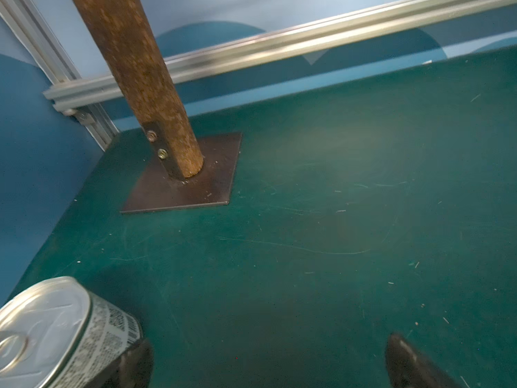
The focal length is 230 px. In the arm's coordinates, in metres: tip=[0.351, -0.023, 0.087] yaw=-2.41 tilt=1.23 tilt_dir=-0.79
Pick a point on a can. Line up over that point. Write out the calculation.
Can: pixel (38, 338)
Spot straight below the gripper: (286, 379)
Error right in the image ≈ -0.150 m
Error up in the image ≈ 0.017 m
Image right, in the arm's axes = (cos(yaw), sin(yaw)) = (cos(-2.41), sin(-2.41)) = (-0.744, -0.668)
Image up, in the arm's axes = (-sin(yaw), cos(yaw)) = (0.668, -0.744)
Move = error right × image right + error up × image up = -0.150 × (-0.744, -0.668) + 0.017 × (0.668, -0.744) = (0.123, 0.088) m
Goal = tip + move = (0.351, -0.023) + (0.123, 0.088) = (0.474, 0.065) m
Distance to move = √(0.123² + 0.088²) = 0.151 m
Lined up before moving (within 0.02 m)? 0.151 ≥ 0.02, so no
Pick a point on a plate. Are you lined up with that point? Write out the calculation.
Plate: pixel (205, 187)
Spot straight below the gripper: (286, 379)
Error right in the image ≈ -0.086 m
Error up in the image ≈ 0.182 m
Image right, in the arm's axes = (cos(yaw), sin(yaw)) = (cos(-2.41), sin(-2.41)) = (-0.744, -0.668)
Image up, in the arm's axes = (-sin(yaw), cos(yaw)) = (0.668, -0.744)
Move = error right × image right + error up × image up = -0.086 × (-0.744, -0.668) + 0.182 × (0.668, -0.744) = (0.186, -0.078) m
Goal = tip + move = (0.351, -0.023) + (0.186, -0.078) = (0.537, -0.101) m
Distance to move = √(0.186² + (-0.078)²) = 0.202 m
Lined up (within 0.02 m)? 0.202 ≥ 0.02, so no
